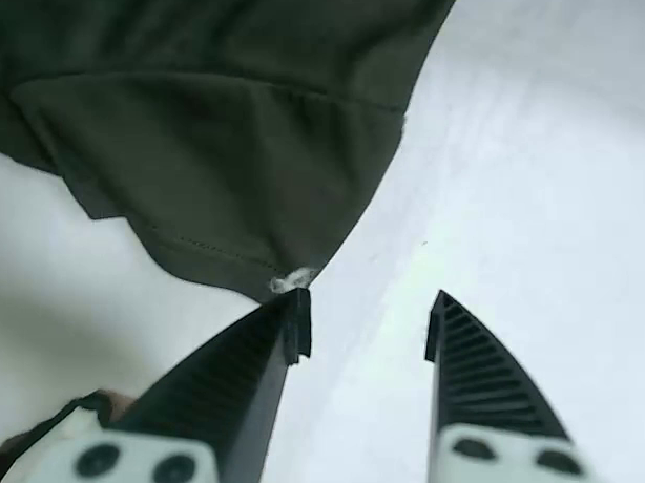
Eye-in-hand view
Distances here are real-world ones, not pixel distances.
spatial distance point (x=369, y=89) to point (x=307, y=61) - 25 mm
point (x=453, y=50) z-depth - 175 mm
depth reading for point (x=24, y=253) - 205 mm
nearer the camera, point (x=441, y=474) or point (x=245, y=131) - point (x=441, y=474)
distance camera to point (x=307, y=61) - 175 mm
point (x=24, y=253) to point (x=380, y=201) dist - 152 mm
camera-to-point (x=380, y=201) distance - 196 mm
